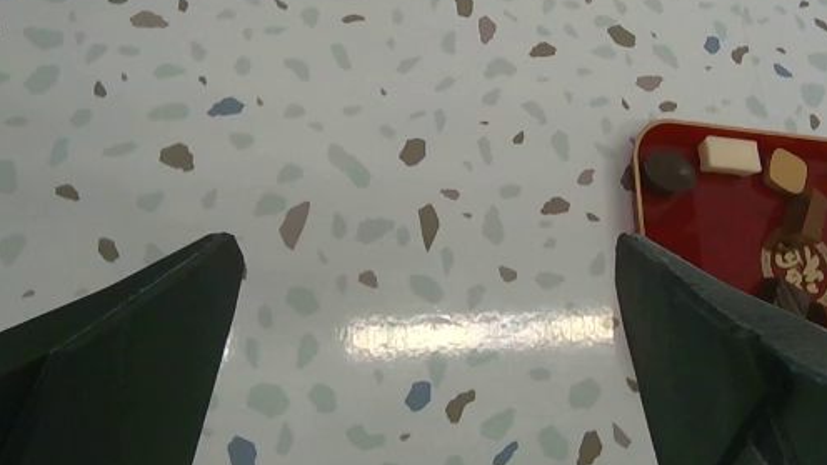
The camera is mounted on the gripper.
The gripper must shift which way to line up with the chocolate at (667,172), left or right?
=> right
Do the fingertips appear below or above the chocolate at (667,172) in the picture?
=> below
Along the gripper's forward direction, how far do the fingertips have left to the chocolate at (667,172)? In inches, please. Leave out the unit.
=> 6.6
